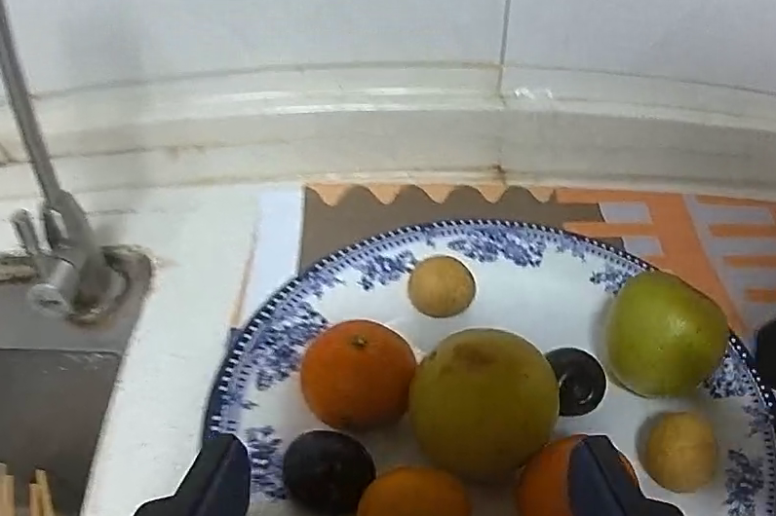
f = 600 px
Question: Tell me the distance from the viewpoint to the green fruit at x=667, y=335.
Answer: ~200 millimeters

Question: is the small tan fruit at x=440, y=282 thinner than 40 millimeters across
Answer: yep

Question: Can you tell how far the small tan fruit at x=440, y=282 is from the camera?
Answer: ~244 millimeters

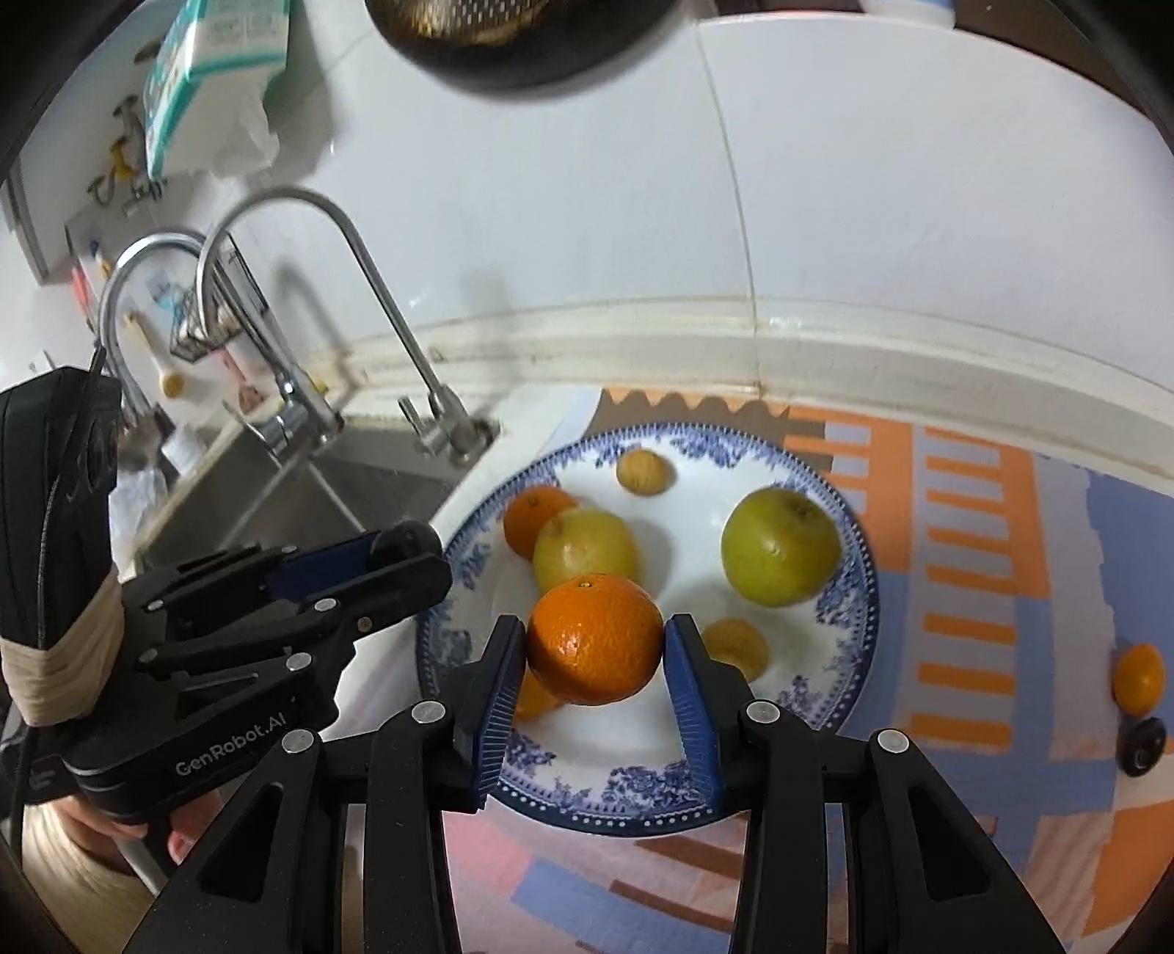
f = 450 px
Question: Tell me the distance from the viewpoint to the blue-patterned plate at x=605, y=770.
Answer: ~150 millimeters

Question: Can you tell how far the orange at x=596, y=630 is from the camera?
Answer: ~113 millimeters

